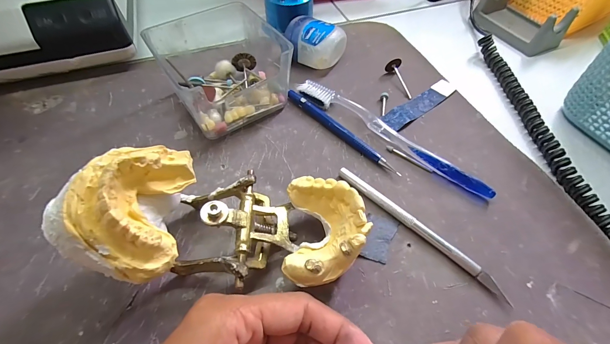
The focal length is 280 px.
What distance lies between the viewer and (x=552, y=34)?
314 millimetres

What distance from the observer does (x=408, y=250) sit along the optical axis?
0.195 m

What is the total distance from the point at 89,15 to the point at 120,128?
109 mm

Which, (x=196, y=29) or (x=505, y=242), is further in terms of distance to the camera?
(x=196, y=29)

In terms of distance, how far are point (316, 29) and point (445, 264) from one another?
243 millimetres

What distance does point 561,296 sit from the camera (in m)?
0.179

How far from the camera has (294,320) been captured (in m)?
0.132

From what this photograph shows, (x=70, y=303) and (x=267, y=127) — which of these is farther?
(x=267, y=127)

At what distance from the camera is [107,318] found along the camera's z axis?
0.168 meters

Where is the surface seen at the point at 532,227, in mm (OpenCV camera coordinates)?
(167, 40, 205)

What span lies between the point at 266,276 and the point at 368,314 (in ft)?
0.224

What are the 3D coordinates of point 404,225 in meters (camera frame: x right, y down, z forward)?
(0.072, 0.039, 0.203)

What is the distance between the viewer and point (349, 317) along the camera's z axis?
17.0 cm

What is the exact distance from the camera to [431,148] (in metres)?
0.246

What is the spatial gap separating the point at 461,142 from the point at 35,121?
388 millimetres

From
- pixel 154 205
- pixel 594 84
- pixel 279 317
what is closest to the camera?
pixel 279 317

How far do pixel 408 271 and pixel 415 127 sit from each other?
0.438ft

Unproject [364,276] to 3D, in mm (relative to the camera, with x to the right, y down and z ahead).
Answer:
(39, 69, 184)

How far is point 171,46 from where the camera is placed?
0.830 ft

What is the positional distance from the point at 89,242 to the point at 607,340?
287 millimetres

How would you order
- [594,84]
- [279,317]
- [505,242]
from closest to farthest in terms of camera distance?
[279,317], [505,242], [594,84]

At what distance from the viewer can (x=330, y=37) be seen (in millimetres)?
283

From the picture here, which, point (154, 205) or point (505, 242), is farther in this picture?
point (505, 242)
